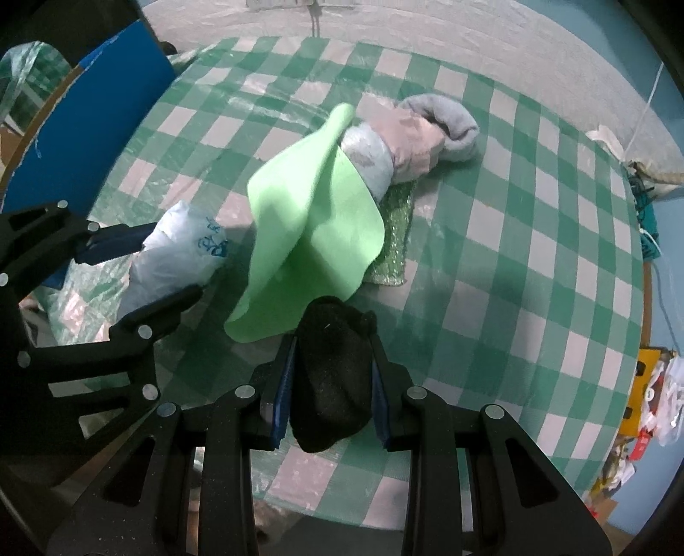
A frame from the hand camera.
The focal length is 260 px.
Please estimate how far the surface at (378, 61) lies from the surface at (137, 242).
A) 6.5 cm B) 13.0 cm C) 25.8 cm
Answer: C)
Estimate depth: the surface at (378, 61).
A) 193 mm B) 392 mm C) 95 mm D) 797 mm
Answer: A)
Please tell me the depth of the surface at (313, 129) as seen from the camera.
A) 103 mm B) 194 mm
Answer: B)
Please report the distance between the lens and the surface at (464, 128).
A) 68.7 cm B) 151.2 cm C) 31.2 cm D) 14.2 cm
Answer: D)
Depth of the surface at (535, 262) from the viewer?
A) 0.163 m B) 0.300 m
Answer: A)
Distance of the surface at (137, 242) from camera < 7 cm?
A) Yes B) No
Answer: B)
